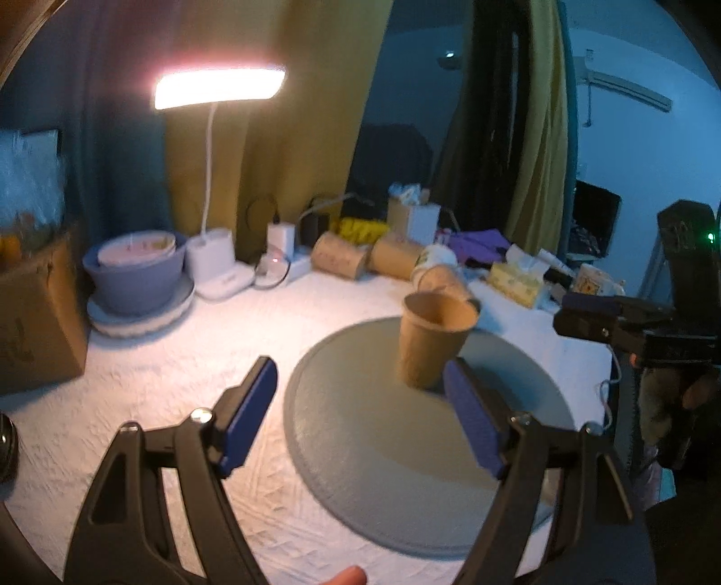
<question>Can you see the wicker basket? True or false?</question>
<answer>False</answer>
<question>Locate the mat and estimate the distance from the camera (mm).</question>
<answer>x=406, y=459, 186 millimeters</answer>
